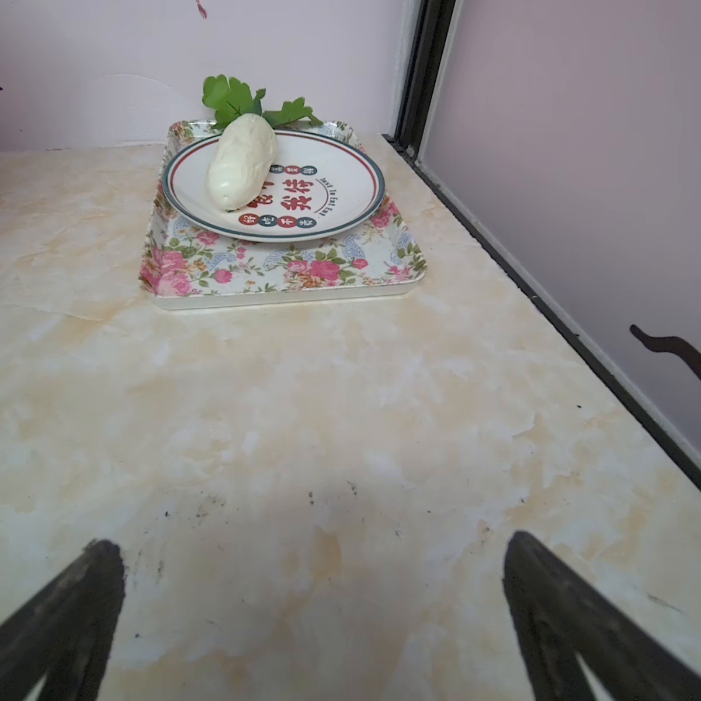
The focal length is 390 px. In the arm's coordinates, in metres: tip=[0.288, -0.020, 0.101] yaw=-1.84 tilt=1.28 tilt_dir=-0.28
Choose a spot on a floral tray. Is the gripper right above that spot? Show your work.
Floral tray: at (283, 272)
Going straight down, the gripper lands at: (305, 650)
Gap right in the picture ≈ -0.024 m
Gap up in the picture ≈ 0.228 m
Picture right, in the arm's axes = (cos(yaw), sin(yaw)) = (cos(-1.84), sin(-1.84)) = (-0.266, -0.964)
Picture up, in the arm's axes = (-sin(yaw), cos(yaw)) = (0.964, -0.266)
Move = gap right × picture right + gap up × picture up = -0.024 × (-0.266, -0.964) + 0.228 × (0.964, -0.266) = (0.226, -0.038) m
Goal = tip + move = (0.288, -0.020) + (0.226, -0.038) = (0.514, -0.058) m
Length of the move = √(0.226² + (-0.038)²) = 0.229 m
Lined up (within 0.02 m)? 0.229 ≥ 0.02, so no
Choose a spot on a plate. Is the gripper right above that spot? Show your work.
Plate: at (330, 200)
Going straight down, the gripper lands at: (305, 650)
Gap right in the picture ≈ 0.014 m
Gap up in the picture ≈ 0.324 m
Picture right, in the arm's axes = (cos(yaw), sin(yaw)) = (cos(-1.84), sin(-1.84)) = (-0.266, -0.964)
Picture up, in the arm's axes = (-sin(yaw), cos(yaw)) = (0.964, -0.266)
Move = gap right × picture right + gap up × picture up = 0.014 × (-0.266, -0.964) + 0.324 × (0.964, -0.266) = (0.309, -0.100) m
Goal = tip + move = (0.288, -0.020) + (0.309, -0.100) = (0.597, -0.120) m
Length of the move = √(0.309² + (-0.100)²) = 0.325 m
Lined up (within 0.02 m)? 0.325 ≥ 0.02, so no
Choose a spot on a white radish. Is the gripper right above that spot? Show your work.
White radish: at (240, 164)
Going straight down, the gripper lands at: (305, 650)
Gap right in the picture ≈ -0.064 m
Gap up in the picture ≈ 0.297 m
Picture right, in the arm's axes = (cos(yaw), sin(yaw)) = (cos(-1.84), sin(-1.84)) = (-0.266, -0.964)
Picture up, in the arm's axes = (-sin(yaw), cos(yaw)) = (0.964, -0.266)
Move = gap right × picture right + gap up × picture up = -0.064 × (-0.266, -0.964) + 0.297 × (0.964, -0.266) = (0.303, -0.017) m
Goal = tip + move = (0.288, -0.020) + (0.303, -0.017) = (0.591, -0.037) m
Length of the move = √(0.303² + (-0.017)²) = 0.303 m
Lined up (within 0.02 m)? 0.303 ≥ 0.02, so no
